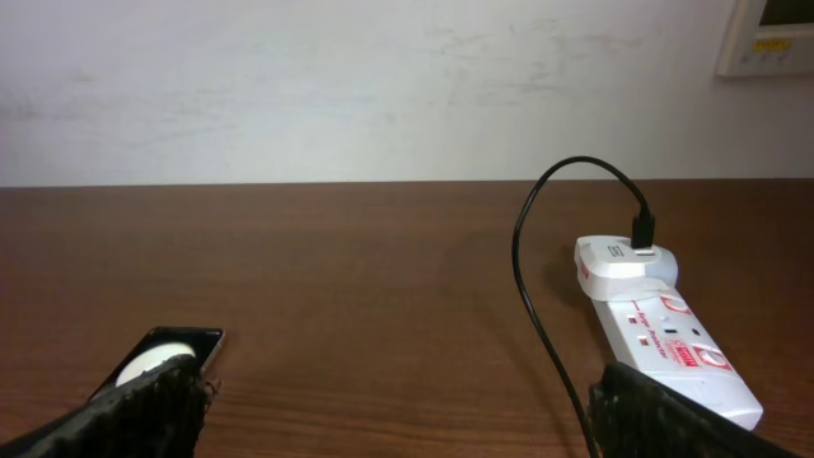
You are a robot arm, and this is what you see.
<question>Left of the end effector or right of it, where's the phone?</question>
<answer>Left</answer>
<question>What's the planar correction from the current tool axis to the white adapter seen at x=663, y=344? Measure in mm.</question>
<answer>181 millimeters to the right / 122 millimeters down</answer>
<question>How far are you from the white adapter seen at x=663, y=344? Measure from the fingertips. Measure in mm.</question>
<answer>About 269 millimeters</answer>
